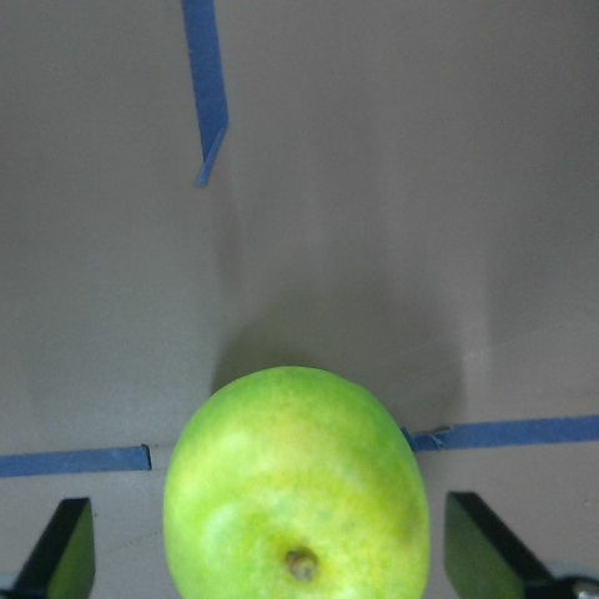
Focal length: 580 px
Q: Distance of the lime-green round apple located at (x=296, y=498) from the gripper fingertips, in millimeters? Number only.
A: 15
